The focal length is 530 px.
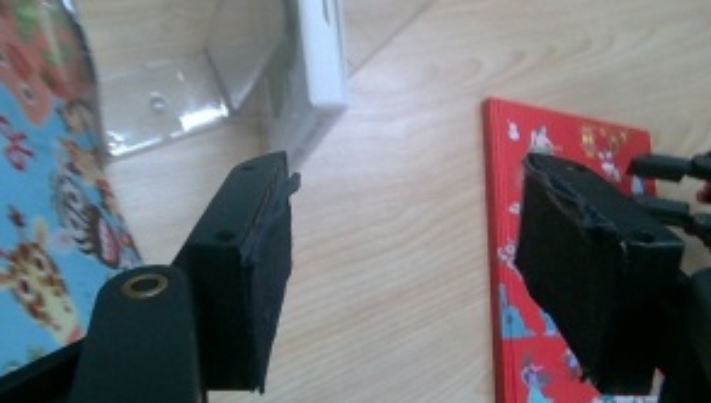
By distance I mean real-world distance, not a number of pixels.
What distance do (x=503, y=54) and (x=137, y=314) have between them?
41.0cm

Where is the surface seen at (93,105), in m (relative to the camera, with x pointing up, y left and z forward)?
(0.052, 0.142, 0.283)

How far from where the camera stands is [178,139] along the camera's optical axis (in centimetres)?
30.5

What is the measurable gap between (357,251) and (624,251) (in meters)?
0.27

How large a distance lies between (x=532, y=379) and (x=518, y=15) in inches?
11.42

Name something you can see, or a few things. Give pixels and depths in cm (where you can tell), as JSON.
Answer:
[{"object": "red picture book", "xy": [569, 139], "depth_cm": 42.2}, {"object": "clear rack", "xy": [192, 52]}, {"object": "white book", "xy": [316, 6], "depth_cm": 20.5}]

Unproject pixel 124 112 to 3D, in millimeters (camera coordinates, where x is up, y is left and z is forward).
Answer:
(50, 131, 296)

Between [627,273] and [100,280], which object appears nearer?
[627,273]

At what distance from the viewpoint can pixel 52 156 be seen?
0.742 feet

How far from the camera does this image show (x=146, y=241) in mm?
289

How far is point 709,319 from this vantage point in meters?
0.06

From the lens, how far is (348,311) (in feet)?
1.08

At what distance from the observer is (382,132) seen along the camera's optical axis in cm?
36.4

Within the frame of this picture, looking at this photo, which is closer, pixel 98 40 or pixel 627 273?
pixel 627 273

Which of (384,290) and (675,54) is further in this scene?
(675,54)

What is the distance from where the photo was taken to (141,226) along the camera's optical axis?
28.9 centimetres

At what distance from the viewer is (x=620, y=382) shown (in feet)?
0.26

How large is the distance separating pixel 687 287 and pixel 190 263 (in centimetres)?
6.8
